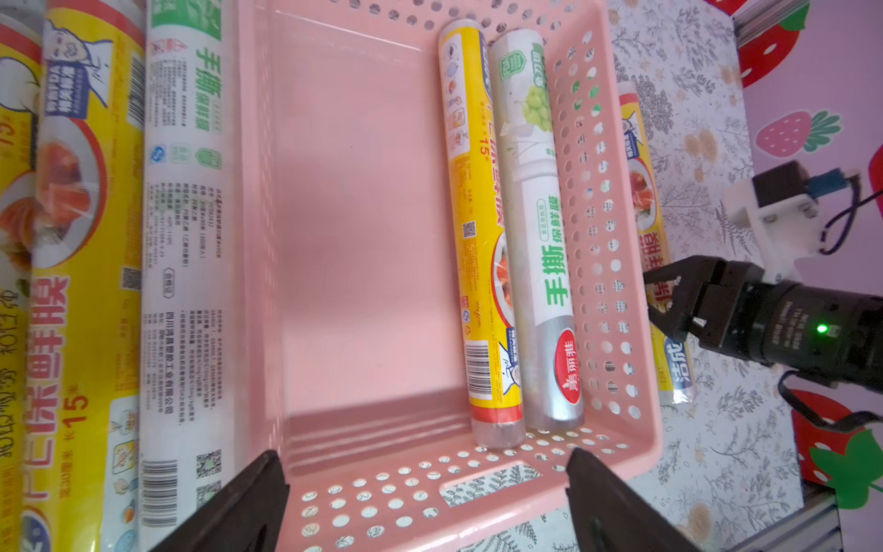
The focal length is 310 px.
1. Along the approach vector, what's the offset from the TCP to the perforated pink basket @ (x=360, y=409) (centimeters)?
9.6 centimeters
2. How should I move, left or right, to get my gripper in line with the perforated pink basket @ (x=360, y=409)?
left
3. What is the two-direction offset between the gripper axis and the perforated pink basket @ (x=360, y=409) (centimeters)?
left 5.1 centimeters and down 8.5 centimeters
